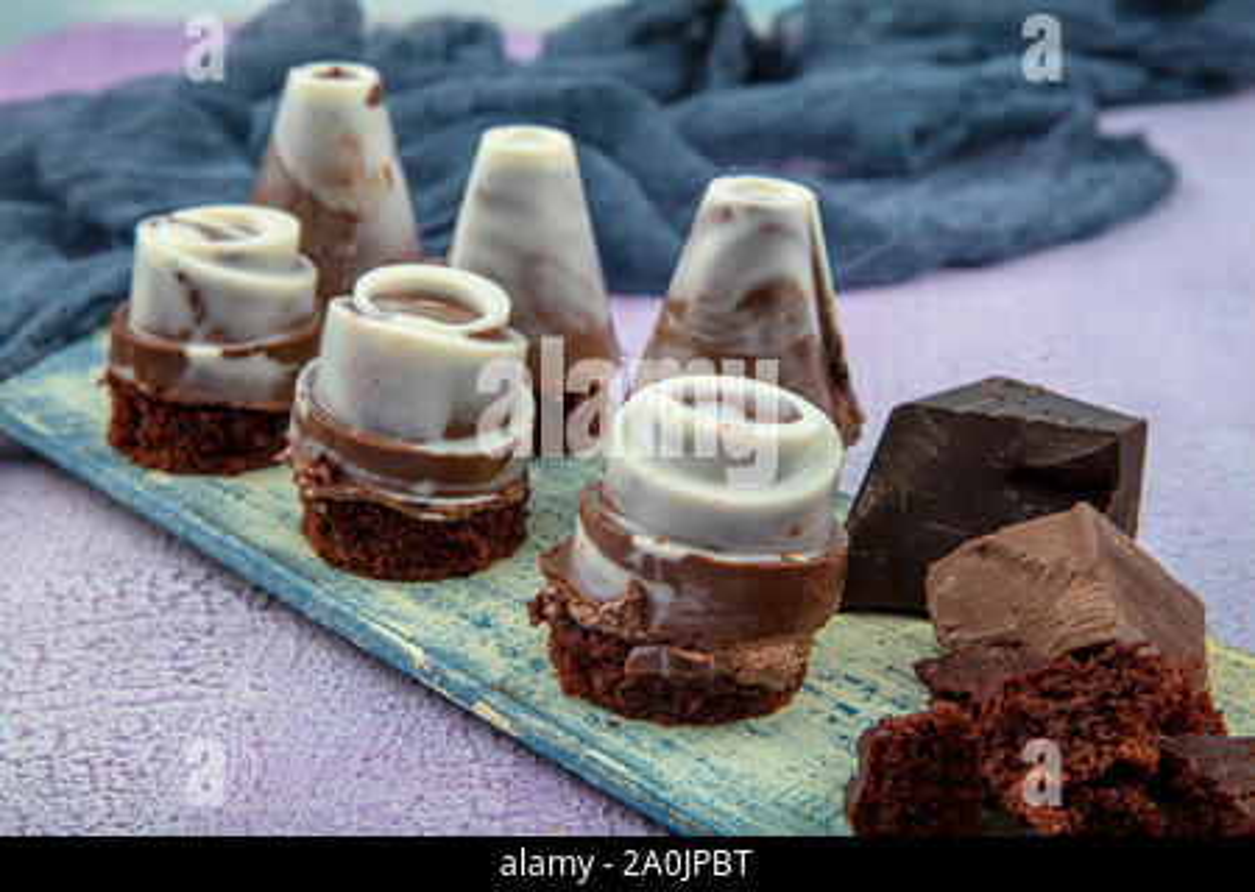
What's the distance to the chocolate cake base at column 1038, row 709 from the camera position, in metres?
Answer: I'd say 0.29 m.
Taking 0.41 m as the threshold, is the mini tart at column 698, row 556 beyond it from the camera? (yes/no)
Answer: no
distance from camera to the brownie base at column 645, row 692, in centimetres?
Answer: Maybe 31 cm.
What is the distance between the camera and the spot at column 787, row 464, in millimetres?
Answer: I'd say 301 mm.
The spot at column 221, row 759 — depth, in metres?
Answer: That's 0.31 m.
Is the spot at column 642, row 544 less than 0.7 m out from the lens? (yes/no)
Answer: yes
